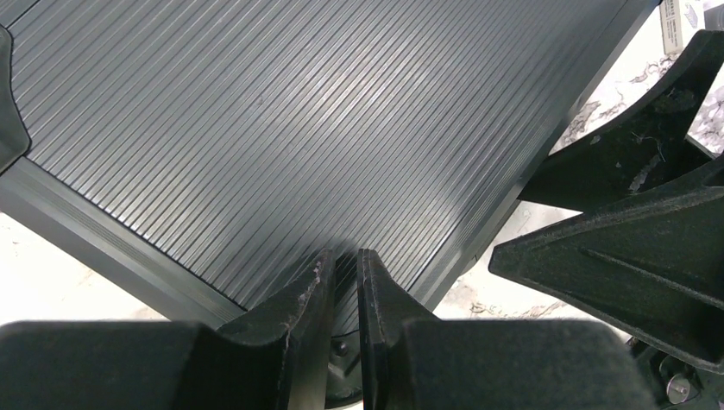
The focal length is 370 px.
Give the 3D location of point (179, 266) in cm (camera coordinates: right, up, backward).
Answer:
(-6.7, -2.2, -13.6)

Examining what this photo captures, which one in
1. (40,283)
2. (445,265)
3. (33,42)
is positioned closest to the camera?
(33,42)

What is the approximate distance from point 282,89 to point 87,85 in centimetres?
6.4

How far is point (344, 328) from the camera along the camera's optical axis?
6.10 inches

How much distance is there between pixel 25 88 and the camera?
0.120 m

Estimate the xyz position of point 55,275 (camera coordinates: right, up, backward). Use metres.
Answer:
(-0.172, -0.040, -0.208)

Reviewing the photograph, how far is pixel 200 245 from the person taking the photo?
0.452 ft

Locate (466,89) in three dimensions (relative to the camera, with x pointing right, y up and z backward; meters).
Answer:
(0.046, 0.051, -0.165)

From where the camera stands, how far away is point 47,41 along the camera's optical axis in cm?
12.1

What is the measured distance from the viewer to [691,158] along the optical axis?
18.3 centimetres

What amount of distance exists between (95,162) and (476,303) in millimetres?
259

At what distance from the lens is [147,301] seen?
0.440ft

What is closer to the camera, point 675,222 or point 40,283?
point 675,222

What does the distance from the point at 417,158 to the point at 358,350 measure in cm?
8.5

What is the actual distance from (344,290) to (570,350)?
126mm

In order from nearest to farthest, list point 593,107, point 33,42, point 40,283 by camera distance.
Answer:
point 33,42
point 40,283
point 593,107

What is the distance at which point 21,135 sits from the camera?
0.395ft

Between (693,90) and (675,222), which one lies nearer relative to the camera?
(675,222)

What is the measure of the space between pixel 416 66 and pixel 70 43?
123mm

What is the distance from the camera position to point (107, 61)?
0.413 ft

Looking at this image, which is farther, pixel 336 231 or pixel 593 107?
pixel 593 107

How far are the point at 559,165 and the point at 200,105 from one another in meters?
0.189

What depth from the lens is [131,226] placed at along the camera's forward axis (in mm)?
131
